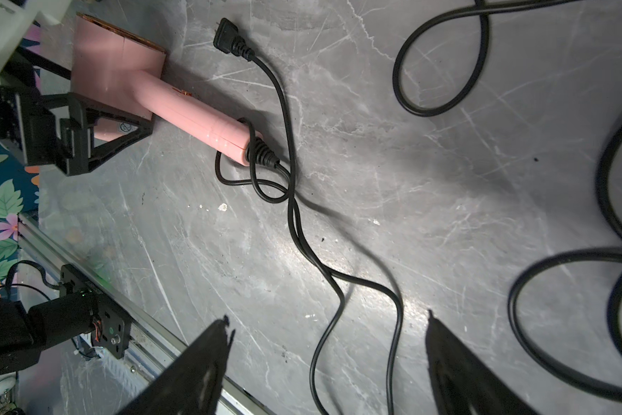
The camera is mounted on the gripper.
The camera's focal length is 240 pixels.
For the fingers to line up with the black plug @ (228, 36), the hand should shift 95 mm to the left.
Projected onto the approach axis, the distance from the fingertips to the black plug @ (228, 36) comes to 220 mm.
